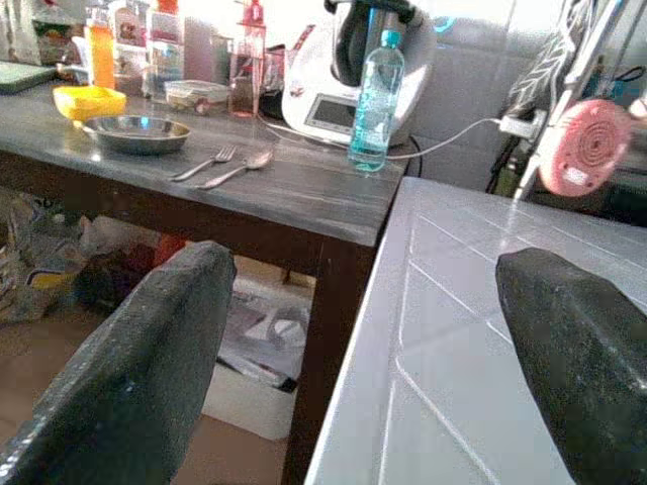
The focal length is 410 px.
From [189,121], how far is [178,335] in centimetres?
88.4

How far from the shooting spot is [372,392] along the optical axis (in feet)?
0.803

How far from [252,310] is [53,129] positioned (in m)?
0.605

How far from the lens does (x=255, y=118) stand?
101.9cm

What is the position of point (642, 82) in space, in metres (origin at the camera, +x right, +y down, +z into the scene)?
(0.655, -0.315, 0.831)

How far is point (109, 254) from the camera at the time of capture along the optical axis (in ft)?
4.291

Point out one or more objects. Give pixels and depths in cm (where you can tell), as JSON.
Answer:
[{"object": "yellow bowl", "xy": [89, 101], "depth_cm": 65.5}, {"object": "fork", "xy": [205, 162], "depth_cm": 61.1}, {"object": "silver dish", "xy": [135, 132]}, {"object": "white tiled counter", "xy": [485, 333], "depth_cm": 32.4}, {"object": "blue-capped clear water bottle", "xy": [375, 99]}, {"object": "orange bottle", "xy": [99, 53], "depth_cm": 87.9}]

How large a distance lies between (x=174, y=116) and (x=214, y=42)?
0.367 m

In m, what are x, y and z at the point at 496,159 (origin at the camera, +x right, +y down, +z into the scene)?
(0.460, -0.204, 1.071)

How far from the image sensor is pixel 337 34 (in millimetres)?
837

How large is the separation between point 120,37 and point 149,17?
0.242m

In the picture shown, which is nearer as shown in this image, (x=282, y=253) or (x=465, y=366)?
(x=465, y=366)

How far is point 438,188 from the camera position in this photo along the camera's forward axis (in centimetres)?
73.1

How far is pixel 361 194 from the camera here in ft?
1.988

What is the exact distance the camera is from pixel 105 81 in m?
0.910

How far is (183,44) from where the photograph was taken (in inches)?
39.44

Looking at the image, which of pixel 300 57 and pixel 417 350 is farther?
pixel 300 57

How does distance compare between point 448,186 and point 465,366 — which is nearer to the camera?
point 465,366
